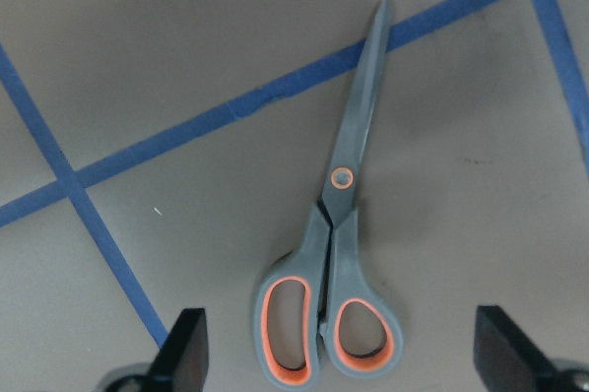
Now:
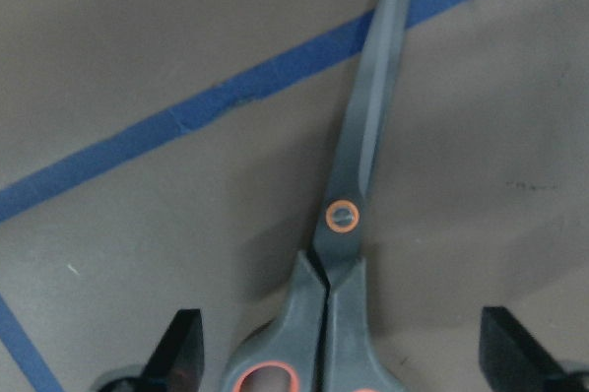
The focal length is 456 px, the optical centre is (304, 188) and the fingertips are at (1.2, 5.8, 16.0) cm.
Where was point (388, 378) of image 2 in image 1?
[373, 291]
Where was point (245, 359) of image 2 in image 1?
[274, 274]
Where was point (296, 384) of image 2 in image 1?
[309, 293]
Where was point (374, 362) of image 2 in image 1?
[363, 279]
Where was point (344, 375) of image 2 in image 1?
[341, 288]
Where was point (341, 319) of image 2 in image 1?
[340, 248]
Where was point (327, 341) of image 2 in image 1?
[330, 263]
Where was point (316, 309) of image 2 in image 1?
[323, 241]
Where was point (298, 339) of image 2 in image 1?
[311, 261]
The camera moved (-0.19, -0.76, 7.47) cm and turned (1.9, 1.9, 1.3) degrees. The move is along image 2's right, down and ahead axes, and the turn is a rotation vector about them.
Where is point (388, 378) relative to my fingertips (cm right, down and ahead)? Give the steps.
Match in image 1: (373, 291)
Lens distortion: small
Corrected for the turn = (373, 291) rotated by (-1.9, -1.9, -1.3) degrees = (361, 305)
Shift in y = 305 − 378 = -73 px
Pixels from centre = 305 − 188 = 117 px
Depth = (focal length × move down − pixels from centre × move ahead) ÷ shift = (456 × (-0.76) − 117 × 7.47) ÷ (-73) = (-346.56 − 873.99) ÷ (-73) = -1220.55 ÷ (-73) = 16.7 cm
Right of the camera = (x − centre x) × depth ÷ focal length = (388 − 304) × 16.7 ÷ 456 = 3.1 cm
Down from the camera = (y − centre y) × depth ÷ focal length = (378 − 188) × 16.7 ÷ 456 = 7.0 cm
From the fingertips = (right, down, depth) − fingertips = (3.1, 7.0, 16.7) − (1.2, 5.8, 16.0) = (1.9, 1.2, 0.7) cm
Between the fingers? maybe
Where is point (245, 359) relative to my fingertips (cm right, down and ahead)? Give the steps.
Match in image 1: (274, 274)
Lens distortion: small
Corrected for the turn = (274, 274) rotated by (-1.9, -1.9, -1.3) degrees = (261, 291)
Shift in y = 291 − 359 = -68 px
Pixels from centre = 291 − 188 = 103 px
Depth = (focal length × move down − pixels from centre × move ahead) ÷ shift = (456 × (-0.76) − 103 × 7.47) ÷ (-68) = (-346.56 − 769.41) ÷ (-68) = -1115.97 ÷ (-68) = 16.4 cm
Right of the camera = (x − centre x) × depth ÷ focal length = (245 − 304) × 16.4 ÷ 456 = -2.1 cm
Down from the camera = (y − centre y) × depth ÷ focal length = (359 − 188) × 16.4 ÷ 456 = 6.1 cm
From the fingertips = (right, down, depth) − fingertips = (-2.1, 6.1, 16.4) − (1.2, 5.8, 16.0) = (-3.3, 0.3, 0.4) cm
Between the fingers? maybe
